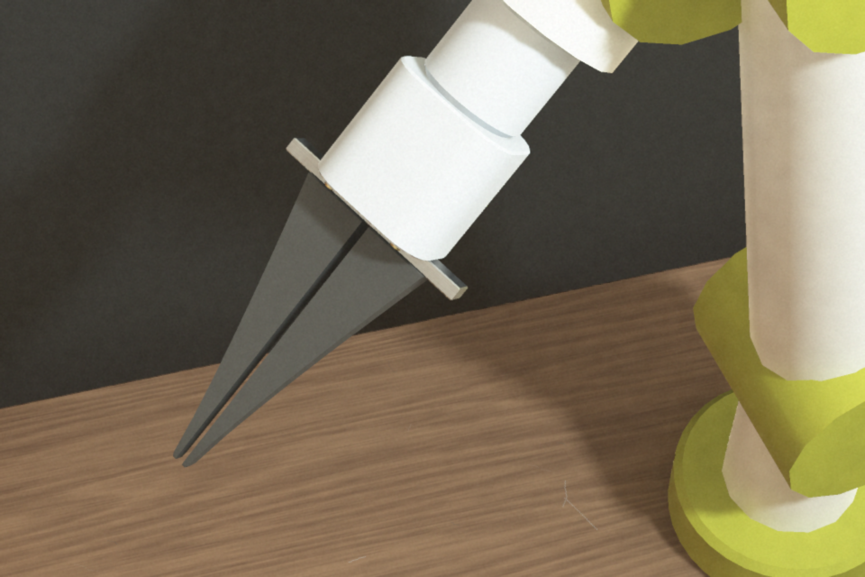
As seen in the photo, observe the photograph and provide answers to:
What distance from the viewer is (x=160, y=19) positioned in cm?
103.8

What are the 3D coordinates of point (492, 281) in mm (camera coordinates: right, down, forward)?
(36, -4, 1293)

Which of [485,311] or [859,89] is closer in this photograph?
[859,89]

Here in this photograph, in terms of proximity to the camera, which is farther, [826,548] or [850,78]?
[826,548]

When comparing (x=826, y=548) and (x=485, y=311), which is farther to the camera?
(x=485, y=311)

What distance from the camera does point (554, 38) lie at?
771mm

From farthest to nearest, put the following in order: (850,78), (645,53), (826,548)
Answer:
(645,53) > (826,548) > (850,78)

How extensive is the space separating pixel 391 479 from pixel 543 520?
3.25 inches

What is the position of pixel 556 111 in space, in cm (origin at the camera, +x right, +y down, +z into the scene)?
(6.7, -9.6, 117.6)

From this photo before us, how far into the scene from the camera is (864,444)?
0.995 metres

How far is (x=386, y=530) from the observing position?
1.124m

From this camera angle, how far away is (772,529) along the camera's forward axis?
108.9 cm

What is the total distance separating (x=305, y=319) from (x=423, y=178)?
0.079 m

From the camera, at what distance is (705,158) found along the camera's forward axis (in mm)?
1248

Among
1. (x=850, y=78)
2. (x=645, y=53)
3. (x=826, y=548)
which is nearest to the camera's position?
(x=850, y=78)

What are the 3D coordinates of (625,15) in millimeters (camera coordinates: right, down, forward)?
(68, -96, 764)

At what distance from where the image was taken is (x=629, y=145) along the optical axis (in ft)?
3.997

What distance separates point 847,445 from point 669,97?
276mm

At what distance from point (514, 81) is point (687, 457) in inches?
14.78

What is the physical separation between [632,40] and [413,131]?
0.086 meters

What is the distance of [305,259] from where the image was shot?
2.731ft

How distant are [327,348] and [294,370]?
1.7 cm

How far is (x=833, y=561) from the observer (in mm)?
1079
